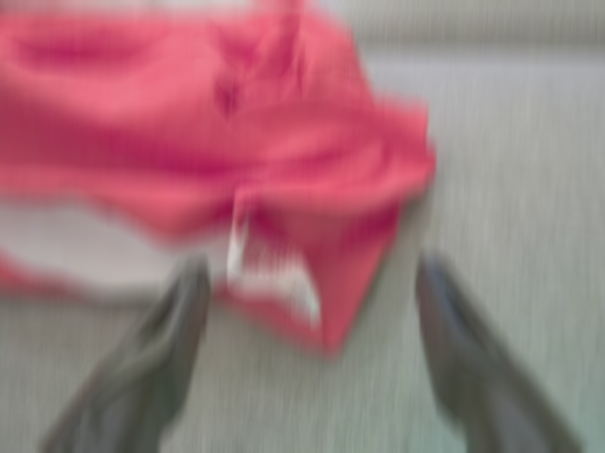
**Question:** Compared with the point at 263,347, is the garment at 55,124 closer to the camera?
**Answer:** No.

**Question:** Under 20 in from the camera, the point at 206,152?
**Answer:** Yes.

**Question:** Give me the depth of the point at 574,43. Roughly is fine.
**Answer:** Approx. 16 in.

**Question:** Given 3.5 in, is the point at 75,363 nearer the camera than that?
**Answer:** No.

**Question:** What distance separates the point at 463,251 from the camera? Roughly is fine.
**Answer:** Approx. 7 in.

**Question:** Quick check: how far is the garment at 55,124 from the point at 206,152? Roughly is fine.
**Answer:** Approx. 2 in.

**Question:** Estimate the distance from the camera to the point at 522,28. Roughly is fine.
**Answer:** Approx. 17 in.

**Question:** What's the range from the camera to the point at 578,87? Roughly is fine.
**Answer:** Approx. 10 in.

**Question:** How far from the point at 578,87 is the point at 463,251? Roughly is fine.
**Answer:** Approx. 6 in.

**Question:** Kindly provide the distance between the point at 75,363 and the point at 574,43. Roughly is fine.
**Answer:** Approx. 17 in.

